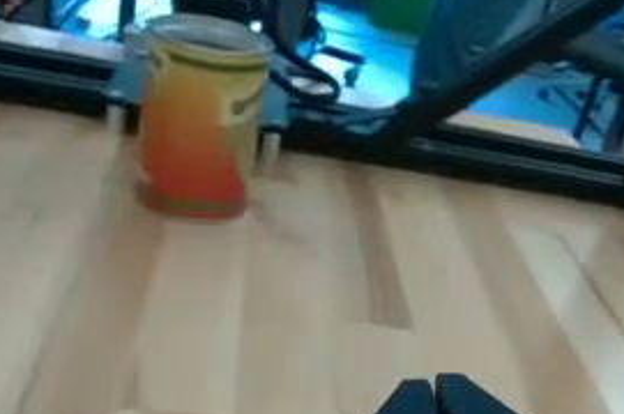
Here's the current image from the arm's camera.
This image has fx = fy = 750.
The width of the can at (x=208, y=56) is 64 millimetres.
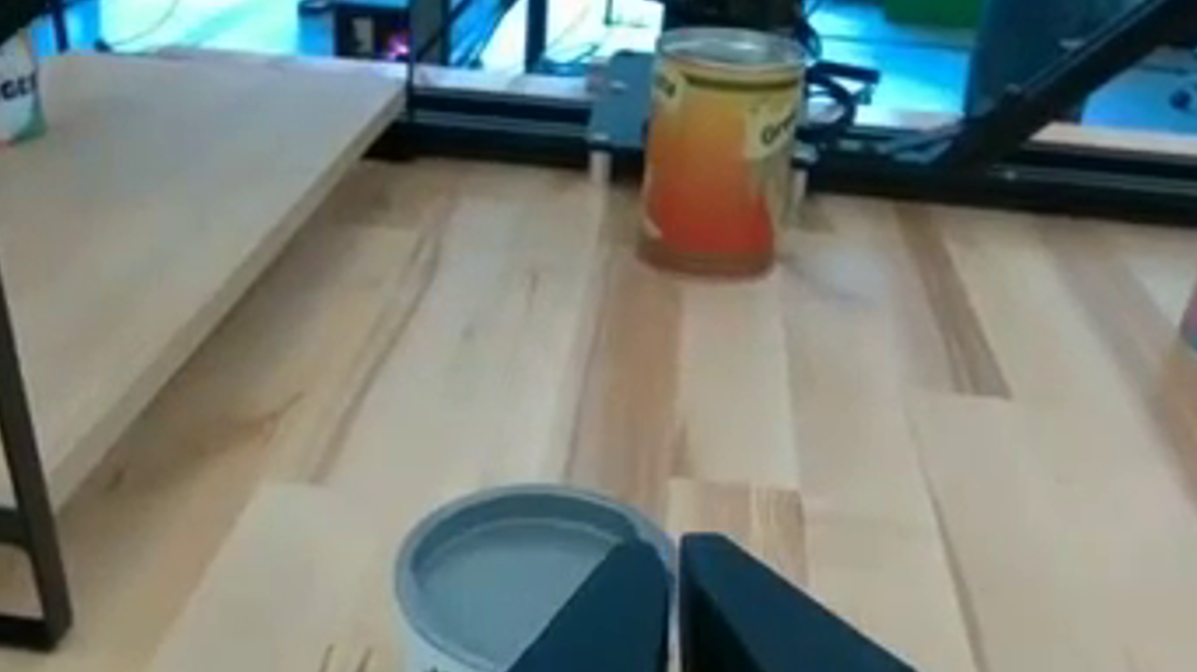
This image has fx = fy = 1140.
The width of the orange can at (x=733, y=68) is 63 millimetres.
